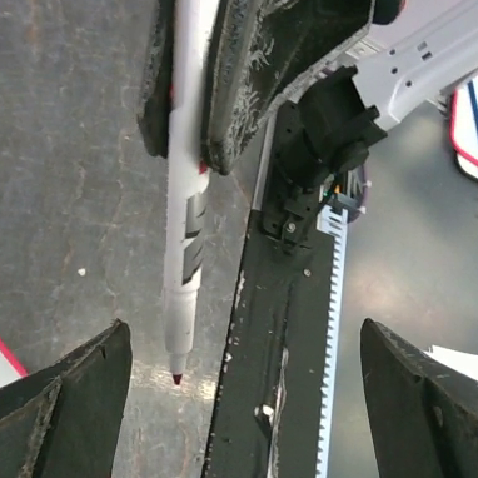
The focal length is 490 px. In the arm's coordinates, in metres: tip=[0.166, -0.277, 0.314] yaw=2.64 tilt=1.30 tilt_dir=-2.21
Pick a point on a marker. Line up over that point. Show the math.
Marker: pixel (189, 219)
Going straight down, the gripper lands at: (95, 426)
Gap right in the picture ≈ -0.028 m, ignoring height (the point only appears right of the landing spot because of the viewpoint)
Gap up in the picture ≈ 0.019 m
Picture right, in the arm's axes = (cos(yaw), sin(yaw)) = (cos(2.64), sin(2.64)) = (-0.877, 0.481)
Picture up, in the arm's axes = (-sin(yaw), cos(yaw)) = (-0.481, -0.877)
Move = gap right * picture right + gap up * picture up = -0.028 * (-0.877, 0.481) + 0.019 * (-0.481, -0.877) = (0.015, -0.030) m
Goal = tip + move = (0.166, -0.277) + (0.015, -0.030) = (0.181, -0.307) m
Distance to move = sqrt(0.015^2 + (-0.030)^2) = 0.034 m
Lined up already (within 0.02 m)? 0.034 >= 0.02, so no
